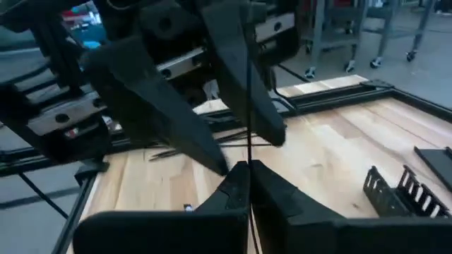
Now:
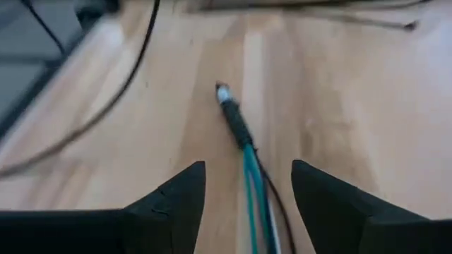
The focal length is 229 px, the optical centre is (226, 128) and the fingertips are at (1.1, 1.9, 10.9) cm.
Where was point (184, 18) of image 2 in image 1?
[152, 163]
